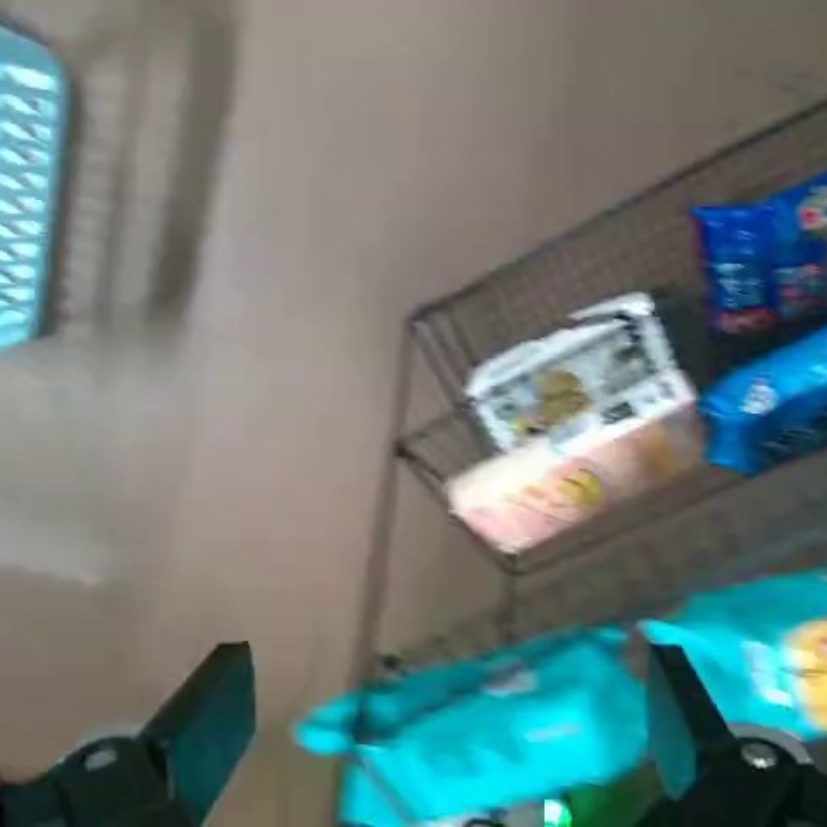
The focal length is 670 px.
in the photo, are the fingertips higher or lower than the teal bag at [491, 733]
In the photo, the fingertips appear higher than the teal bag at [491, 733].
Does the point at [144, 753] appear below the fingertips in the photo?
Yes.
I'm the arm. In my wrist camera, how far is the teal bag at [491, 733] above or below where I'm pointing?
Move 6.1 cm down.
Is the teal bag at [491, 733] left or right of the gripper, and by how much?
About 0.8 cm right.
